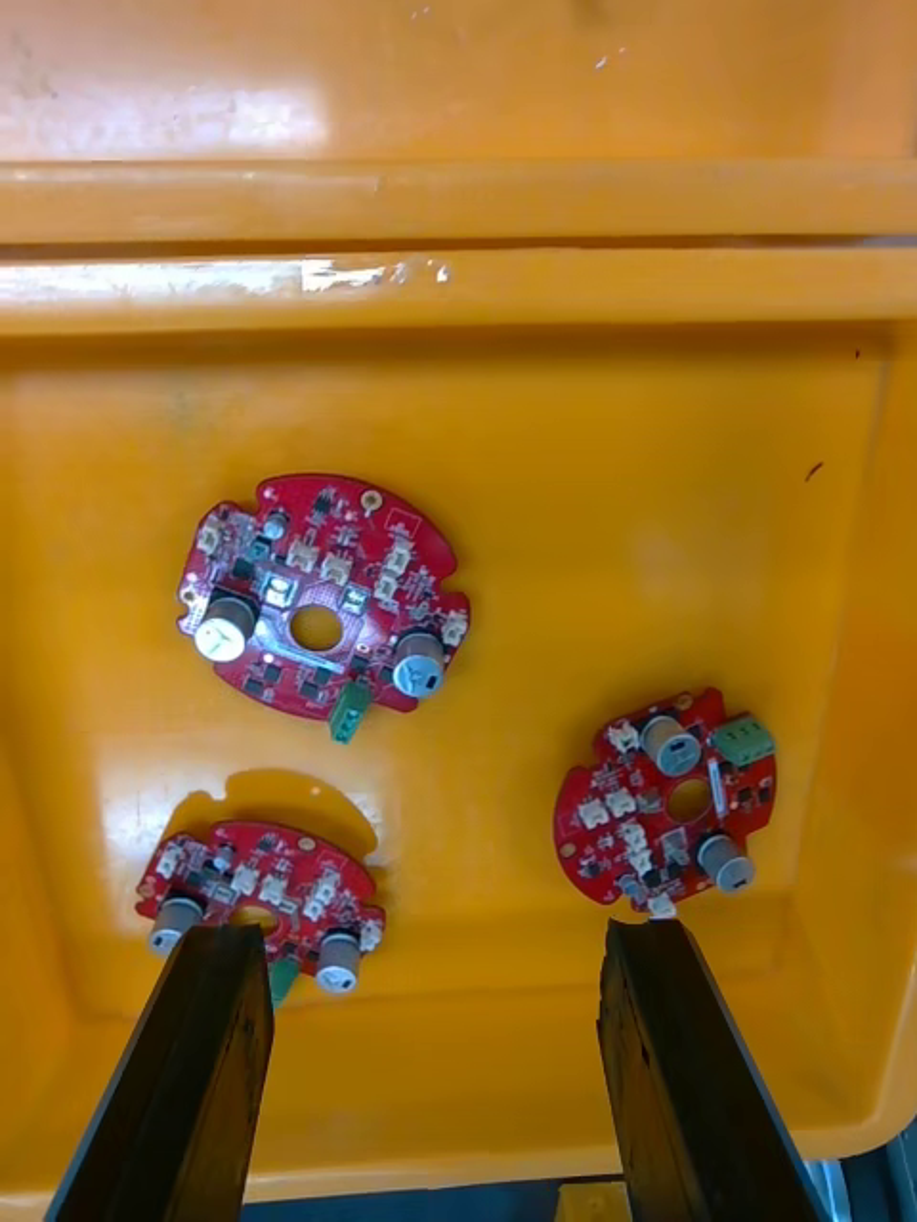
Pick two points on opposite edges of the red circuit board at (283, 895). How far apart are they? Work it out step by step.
Actual span: about 9.1 cm
Edges: (155, 849), (383, 932)
Span in the image = sqrt((383 - 155)^2 + (932 - 849)^2) = 243 px
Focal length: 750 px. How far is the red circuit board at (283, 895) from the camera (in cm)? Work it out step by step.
Depth = focal length * actual span / span in the image = 750 * 9.1 / 243 = 28.1 cm
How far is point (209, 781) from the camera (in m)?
0.276
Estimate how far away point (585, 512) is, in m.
0.247
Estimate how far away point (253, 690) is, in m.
0.258
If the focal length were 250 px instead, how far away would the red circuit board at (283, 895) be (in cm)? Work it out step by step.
Depth = focal length * actual span / span in the image = 250 * 9.1 / 243 = 9.4 cm
